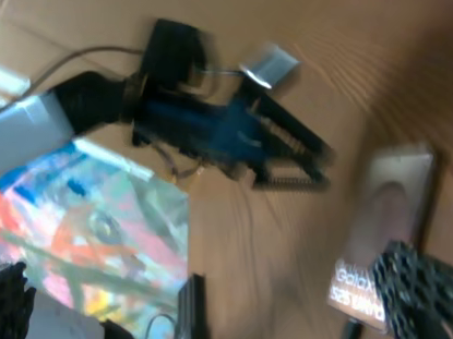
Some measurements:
- If we only count the gripper's forward direction, how far is the phone located at (398, 184) from the fingertips? Roughly is fine.
- About 9 inches
- The phone located at (398, 184), relative to the gripper: left side or right side?
- Right
